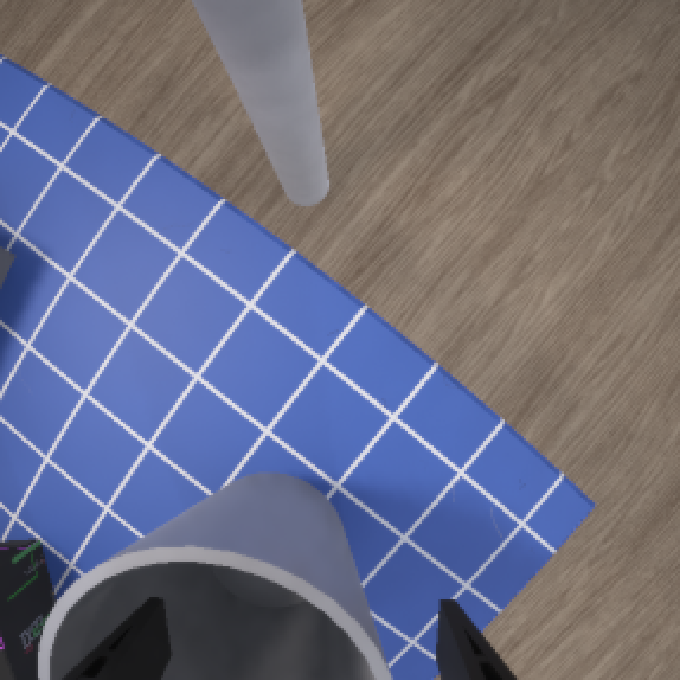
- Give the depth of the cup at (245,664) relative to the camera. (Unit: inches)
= 6.4
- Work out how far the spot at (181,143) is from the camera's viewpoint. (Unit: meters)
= 1.140
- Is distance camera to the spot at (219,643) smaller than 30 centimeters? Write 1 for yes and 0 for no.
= 1
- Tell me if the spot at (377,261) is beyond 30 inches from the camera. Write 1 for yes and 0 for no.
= 1
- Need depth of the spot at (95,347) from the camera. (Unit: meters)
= 0.203
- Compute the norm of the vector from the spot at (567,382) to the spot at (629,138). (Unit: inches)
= 22.5
